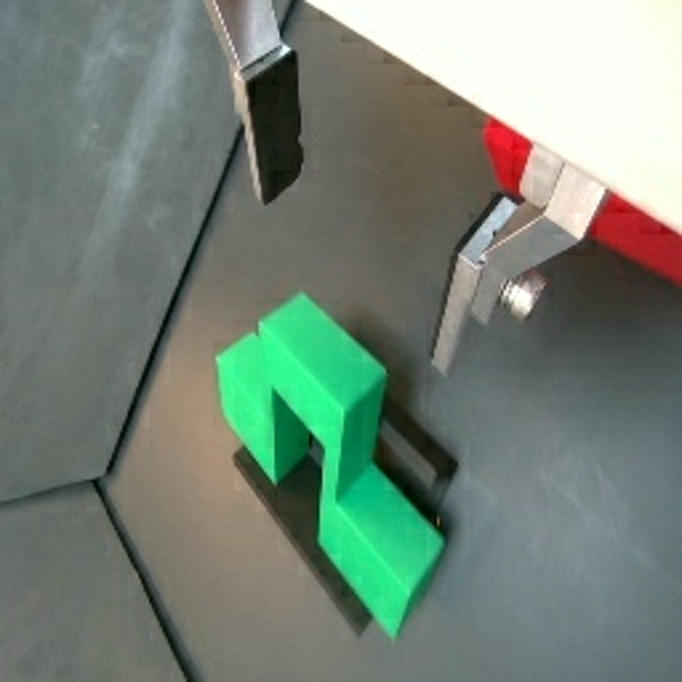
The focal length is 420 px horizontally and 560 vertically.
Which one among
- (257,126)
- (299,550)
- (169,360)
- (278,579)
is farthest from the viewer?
(169,360)

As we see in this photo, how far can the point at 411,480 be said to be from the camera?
253 millimetres

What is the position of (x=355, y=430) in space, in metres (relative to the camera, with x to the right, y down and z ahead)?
(0.011, 0.032, 0.199)

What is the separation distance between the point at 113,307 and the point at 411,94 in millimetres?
288

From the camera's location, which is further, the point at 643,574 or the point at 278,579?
the point at 278,579

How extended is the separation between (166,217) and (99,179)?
58 millimetres

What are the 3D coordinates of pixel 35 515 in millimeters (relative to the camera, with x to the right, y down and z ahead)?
(-286, 126, 395)

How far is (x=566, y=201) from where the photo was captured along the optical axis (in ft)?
0.28

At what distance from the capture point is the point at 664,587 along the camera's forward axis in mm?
194

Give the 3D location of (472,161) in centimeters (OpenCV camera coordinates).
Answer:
(8.8, -8.5, 26.0)

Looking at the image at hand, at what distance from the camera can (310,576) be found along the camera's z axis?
0.29 m

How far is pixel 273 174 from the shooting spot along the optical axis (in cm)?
15.7

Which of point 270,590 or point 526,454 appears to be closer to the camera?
point 526,454

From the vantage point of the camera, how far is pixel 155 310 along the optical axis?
0.38 meters

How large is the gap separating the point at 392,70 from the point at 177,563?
0.34 m

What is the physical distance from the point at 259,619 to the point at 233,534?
2.03 inches

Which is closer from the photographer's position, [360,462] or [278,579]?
[360,462]

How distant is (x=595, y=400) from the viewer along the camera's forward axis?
0.21 meters

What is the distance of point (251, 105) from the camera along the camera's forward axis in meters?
0.14

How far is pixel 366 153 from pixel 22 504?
0.41 m

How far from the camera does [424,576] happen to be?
211 mm

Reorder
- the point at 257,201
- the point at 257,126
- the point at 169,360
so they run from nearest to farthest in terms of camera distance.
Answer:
the point at 257,126 < the point at 257,201 < the point at 169,360

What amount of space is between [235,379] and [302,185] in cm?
13.2
